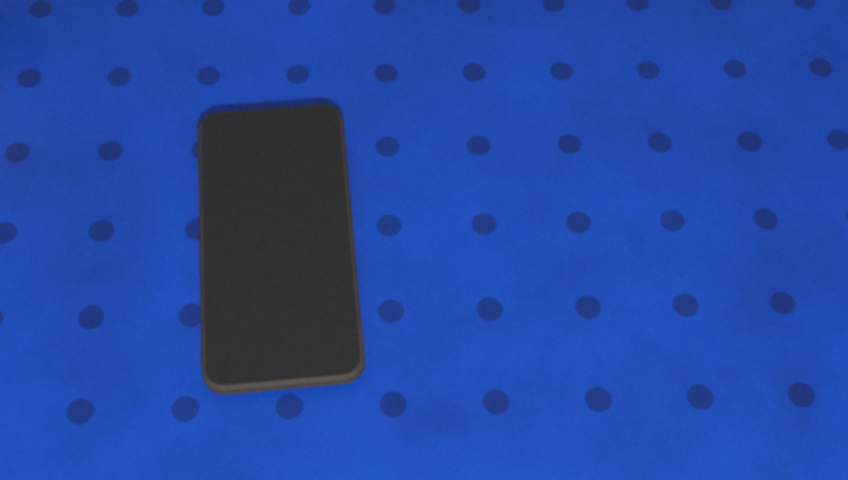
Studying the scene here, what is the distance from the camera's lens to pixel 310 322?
1.705ft

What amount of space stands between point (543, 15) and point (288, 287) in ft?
0.679

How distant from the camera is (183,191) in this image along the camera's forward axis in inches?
22.09

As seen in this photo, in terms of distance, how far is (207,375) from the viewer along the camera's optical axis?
50.6cm

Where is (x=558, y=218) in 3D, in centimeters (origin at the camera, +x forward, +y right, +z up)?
(55.8, 6.4, 1.0)

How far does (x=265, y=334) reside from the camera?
1.694 feet

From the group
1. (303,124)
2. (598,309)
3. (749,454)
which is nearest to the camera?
(749,454)

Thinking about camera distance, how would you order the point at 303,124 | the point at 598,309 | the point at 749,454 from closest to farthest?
the point at 749,454 → the point at 598,309 → the point at 303,124

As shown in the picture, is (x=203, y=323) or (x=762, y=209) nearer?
(x=203, y=323)

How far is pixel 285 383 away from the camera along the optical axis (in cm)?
50.6

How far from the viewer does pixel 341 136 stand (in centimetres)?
56.9

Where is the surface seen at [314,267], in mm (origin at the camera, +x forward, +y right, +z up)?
(533, -49, -12)

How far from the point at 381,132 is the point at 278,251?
0.085 m

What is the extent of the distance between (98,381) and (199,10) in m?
0.210

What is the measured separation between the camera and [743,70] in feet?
1.982

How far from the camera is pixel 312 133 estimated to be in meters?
0.569

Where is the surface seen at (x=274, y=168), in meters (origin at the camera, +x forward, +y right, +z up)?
(0.559, -0.071, 0.034)

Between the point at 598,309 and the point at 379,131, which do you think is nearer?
the point at 598,309

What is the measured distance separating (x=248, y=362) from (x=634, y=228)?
0.190m

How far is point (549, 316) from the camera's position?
20.97 inches

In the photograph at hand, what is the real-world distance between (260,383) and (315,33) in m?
0.198

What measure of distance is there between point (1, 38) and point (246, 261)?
19.0 centimetres
